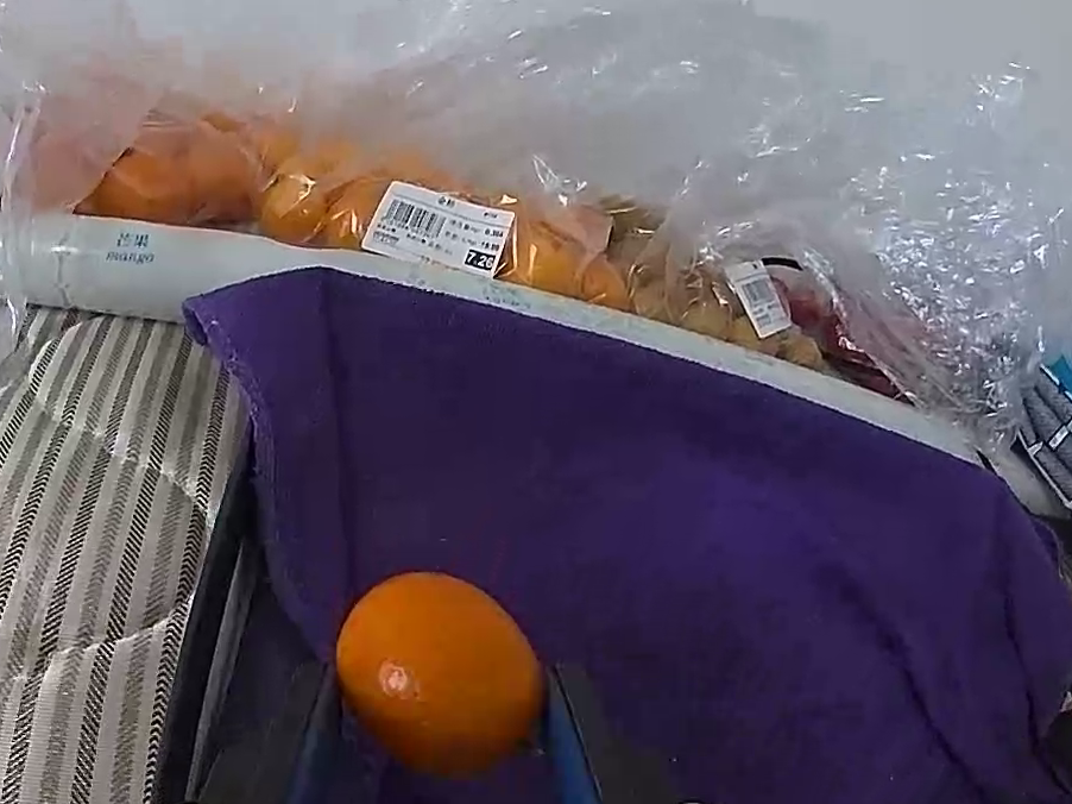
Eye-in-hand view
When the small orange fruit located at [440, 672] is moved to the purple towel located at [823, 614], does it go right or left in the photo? Right.
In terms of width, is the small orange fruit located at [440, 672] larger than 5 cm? Nope.
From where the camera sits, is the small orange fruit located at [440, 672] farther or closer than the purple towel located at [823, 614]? Closer.
